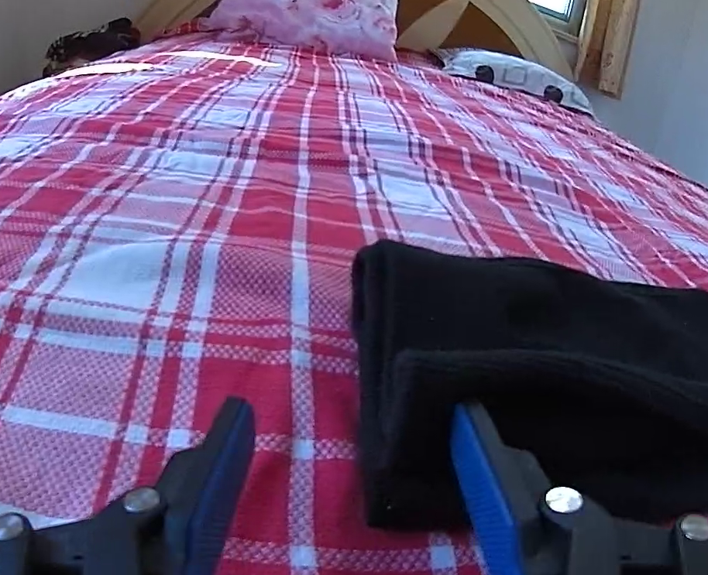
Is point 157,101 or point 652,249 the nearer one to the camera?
point 652,249

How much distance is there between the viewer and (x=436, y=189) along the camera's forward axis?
0.385 m

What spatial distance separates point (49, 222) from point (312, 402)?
0.173m

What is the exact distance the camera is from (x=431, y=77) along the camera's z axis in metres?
1.177

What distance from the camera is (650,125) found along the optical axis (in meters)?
2.021

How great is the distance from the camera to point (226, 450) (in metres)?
0.091

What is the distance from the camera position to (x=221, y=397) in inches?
6.13

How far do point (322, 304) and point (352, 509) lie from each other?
9.5 centimetres

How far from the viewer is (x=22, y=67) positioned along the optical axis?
4.715 feet

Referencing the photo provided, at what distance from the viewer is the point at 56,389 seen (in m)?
0.139

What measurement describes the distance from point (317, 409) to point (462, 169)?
1.186ft

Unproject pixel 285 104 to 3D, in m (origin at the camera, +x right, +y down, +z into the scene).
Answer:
(-0.083, -0.222, 0.540)

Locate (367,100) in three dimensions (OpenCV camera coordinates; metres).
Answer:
(0.019, -0.259, 0.622)

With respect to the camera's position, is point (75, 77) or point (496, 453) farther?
point (75, 77)

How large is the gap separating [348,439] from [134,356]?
0.276 ft

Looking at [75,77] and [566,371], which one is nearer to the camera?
[566,371]

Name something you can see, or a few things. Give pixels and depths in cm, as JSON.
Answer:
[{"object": "pink pillow", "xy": [314, 12], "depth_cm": 120.1}, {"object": "spotted pillow", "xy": [523, 84], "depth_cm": 148.4}, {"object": "black pants", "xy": [594, 379], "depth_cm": 12.4}]

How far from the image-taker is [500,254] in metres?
0.298
